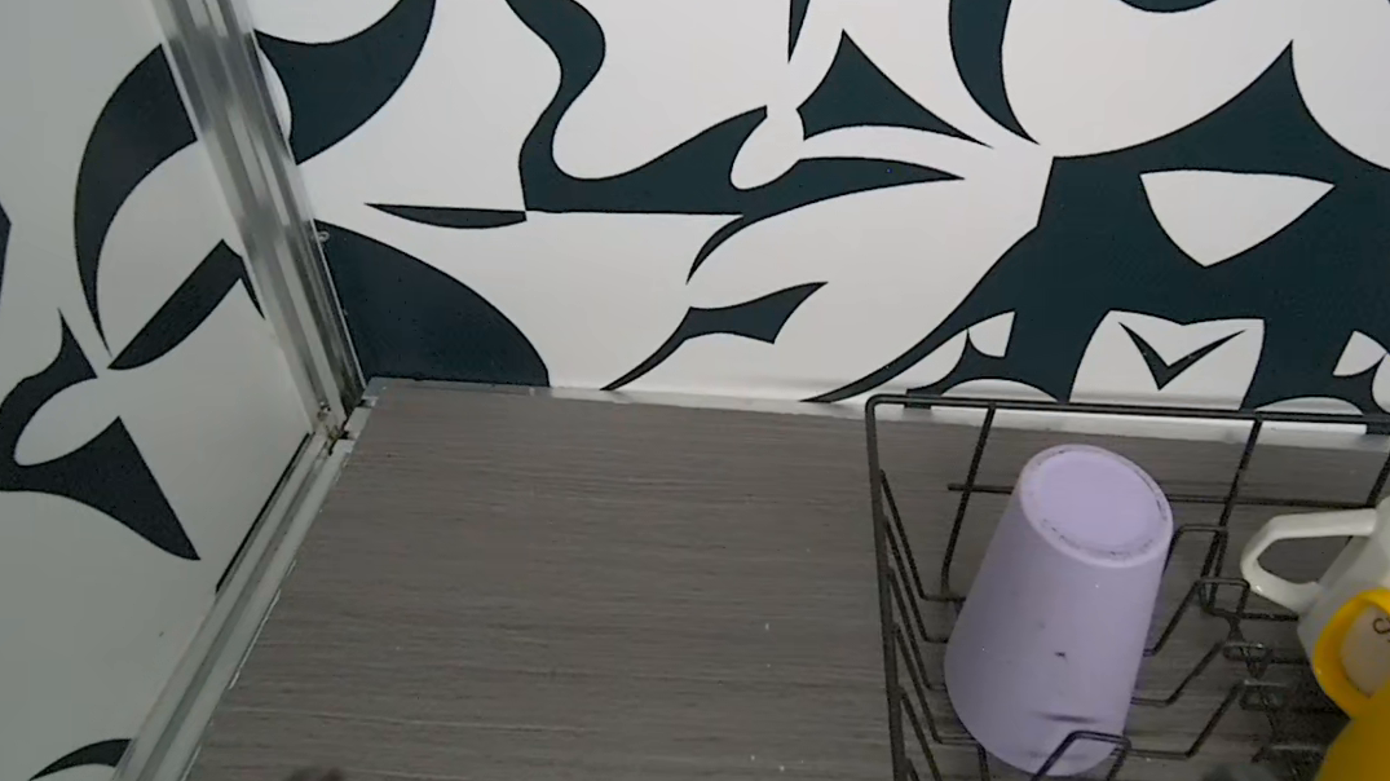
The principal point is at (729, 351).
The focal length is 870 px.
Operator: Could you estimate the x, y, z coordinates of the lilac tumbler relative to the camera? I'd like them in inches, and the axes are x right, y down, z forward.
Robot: (4.7, 4.5, 14.0)
